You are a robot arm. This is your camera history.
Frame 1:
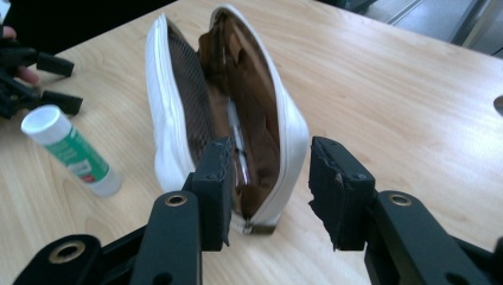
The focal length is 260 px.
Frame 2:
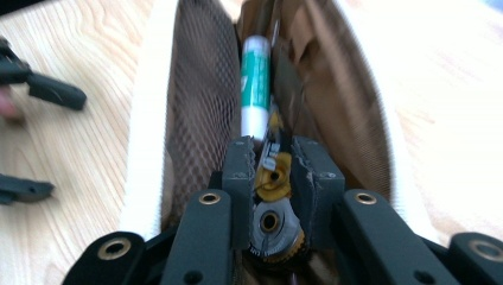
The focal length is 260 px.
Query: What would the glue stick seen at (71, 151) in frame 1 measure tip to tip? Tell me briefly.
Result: 96 millimetres or so.
